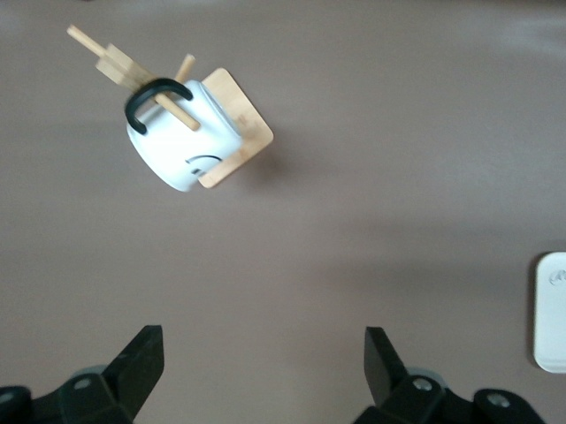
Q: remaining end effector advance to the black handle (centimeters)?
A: Looks like 15.5 cm.
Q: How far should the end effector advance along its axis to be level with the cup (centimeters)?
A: The cup is 17.9 cm ahead.
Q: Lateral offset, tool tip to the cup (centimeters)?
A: Estimate: 9.3 cm to the left.
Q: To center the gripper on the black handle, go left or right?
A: Left.
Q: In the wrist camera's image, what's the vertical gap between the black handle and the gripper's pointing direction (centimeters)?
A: Roughly 16.5 cm up.
